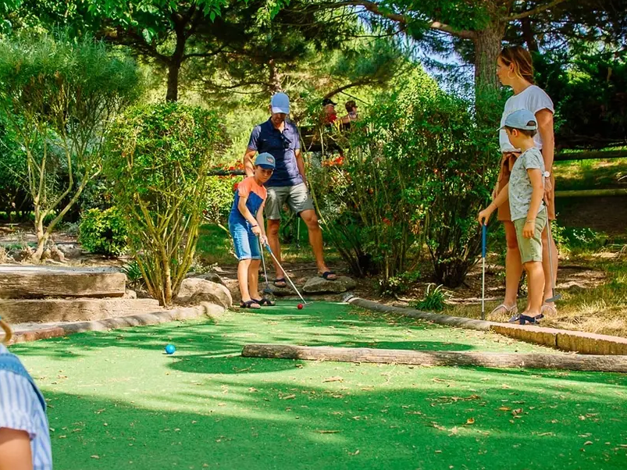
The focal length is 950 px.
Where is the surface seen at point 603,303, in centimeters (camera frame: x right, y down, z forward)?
(222, 52, 776)

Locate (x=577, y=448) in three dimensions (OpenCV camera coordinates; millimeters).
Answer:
(906, 743, 3488)

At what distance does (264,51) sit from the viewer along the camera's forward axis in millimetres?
21446

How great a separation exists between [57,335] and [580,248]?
26.1 feet

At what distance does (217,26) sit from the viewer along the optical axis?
21.0 metres

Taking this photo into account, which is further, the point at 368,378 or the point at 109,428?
the point at 368,378

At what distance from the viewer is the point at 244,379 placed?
4947 millimetres

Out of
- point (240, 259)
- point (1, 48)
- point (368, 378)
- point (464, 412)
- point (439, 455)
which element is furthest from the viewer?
point (1, 48)

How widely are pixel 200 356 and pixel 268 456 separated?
8.10ft

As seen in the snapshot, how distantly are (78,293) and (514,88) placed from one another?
396 cm

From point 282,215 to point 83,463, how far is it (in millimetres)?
7963

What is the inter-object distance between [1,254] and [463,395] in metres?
9.00

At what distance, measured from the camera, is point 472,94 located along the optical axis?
12.9 metres

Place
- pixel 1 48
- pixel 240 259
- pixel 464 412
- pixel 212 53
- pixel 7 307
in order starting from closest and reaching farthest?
pixel 464 412 → pixel 7 307 → pixel 240 259 → pixel 1 48 → pixel 212 53

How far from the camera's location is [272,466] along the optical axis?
3.20 m

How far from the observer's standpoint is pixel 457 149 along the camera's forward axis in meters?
9.30

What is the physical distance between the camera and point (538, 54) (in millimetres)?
16474

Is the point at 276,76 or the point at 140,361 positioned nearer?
the point at 140,361

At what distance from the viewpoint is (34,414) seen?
2188 millimetres

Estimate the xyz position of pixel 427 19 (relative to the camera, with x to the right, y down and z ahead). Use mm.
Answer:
(1845, -3571, 16071)

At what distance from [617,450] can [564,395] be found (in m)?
1.04

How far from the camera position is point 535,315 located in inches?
260

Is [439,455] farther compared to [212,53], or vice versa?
[212,53]
